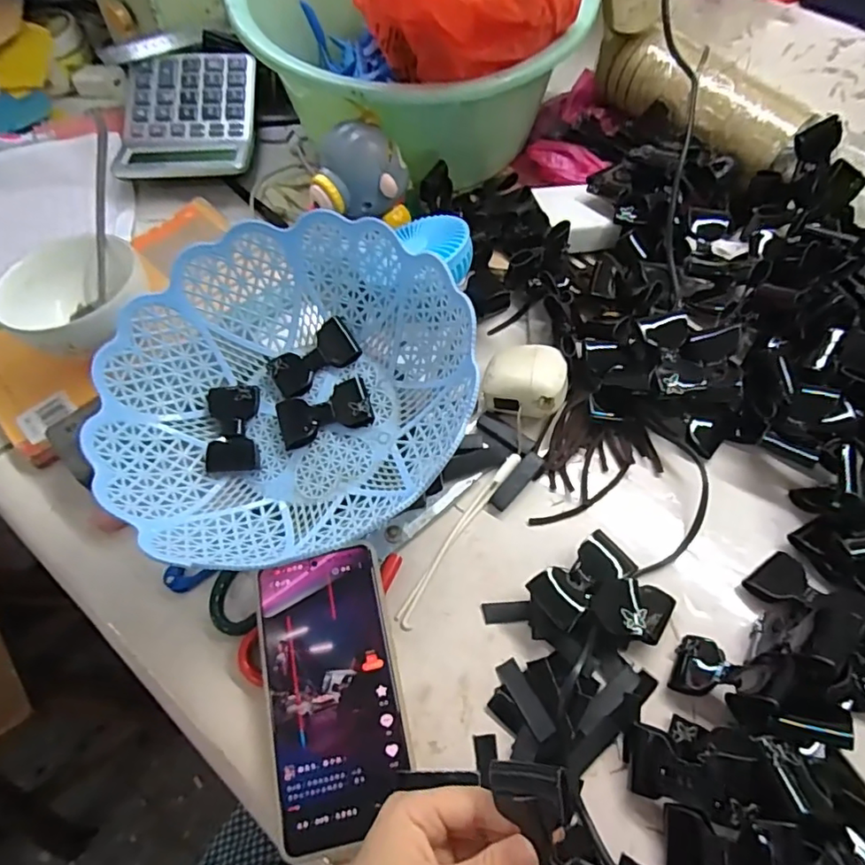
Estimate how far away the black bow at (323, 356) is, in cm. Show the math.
Edge pixels: (274, 384), (352, 334)
Actual size: about 6.7 cm
Size in pixels = sqrt((352 - 274)^2 + (384 - 334)^2) = 93 px
Focal length: about 560 px
Depth = focal length * actual size / size in pixels = 560 * 6.7 / 93 = 40.3 cm
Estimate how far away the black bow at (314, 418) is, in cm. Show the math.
Edge pixels: (279, 429), (370, 399)
Actual size: about 6.8 cm
Size in pixels = sqrt((370 - 279)^2 + (429 - 399)^2) = 96 px
Depth = focal length * actual size / size in pixels = 560 * 6.8 / 96 = 39.7 cm
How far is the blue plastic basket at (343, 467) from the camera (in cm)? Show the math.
Edge pixels: (94, 387), (478, 387)
Actual size: about 26.1 cm
Size in pixels = 478 - 94 = 384 px
Depth = focal length * actual size / size in pixels = 560 * 26.1 / 384 = 38.1 cm
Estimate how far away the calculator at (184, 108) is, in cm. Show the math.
Edge pixels: (123, 118), (254, 118)
Actual size: about 13.7 cm
Size in pixels = 254 - 123 = 131 px
Depth = focal length * actual size / size in pixels = 560 * 13.7 / 131 = 58.6 cm
